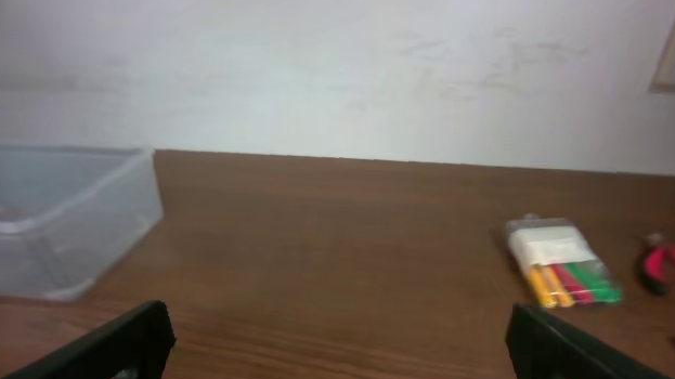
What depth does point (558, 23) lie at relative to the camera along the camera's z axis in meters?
0.492

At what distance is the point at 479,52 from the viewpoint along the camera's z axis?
0.529 meters

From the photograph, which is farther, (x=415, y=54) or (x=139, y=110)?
(x=139, y=110)

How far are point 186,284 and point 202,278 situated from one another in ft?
0.050

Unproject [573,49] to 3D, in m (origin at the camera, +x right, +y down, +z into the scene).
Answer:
(0.340, -0.202, 0.503)

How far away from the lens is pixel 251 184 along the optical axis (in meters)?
0.556

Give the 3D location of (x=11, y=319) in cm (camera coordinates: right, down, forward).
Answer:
(-30.5, 12.2, 32.5)

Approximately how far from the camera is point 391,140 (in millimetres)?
619

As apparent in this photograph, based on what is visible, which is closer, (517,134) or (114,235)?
(114,235)

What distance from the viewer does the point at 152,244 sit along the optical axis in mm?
424

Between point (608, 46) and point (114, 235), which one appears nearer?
point (114, 235)

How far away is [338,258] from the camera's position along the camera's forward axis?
0.392 m

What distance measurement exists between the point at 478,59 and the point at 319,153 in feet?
1.009

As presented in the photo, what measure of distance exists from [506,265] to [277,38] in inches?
18.77

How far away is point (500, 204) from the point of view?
485 millimetres

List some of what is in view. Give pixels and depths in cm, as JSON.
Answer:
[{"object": "pliers", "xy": [663, 264], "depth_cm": 36.4}]

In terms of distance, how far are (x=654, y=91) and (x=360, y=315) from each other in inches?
21.35

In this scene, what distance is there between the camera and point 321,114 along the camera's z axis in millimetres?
622
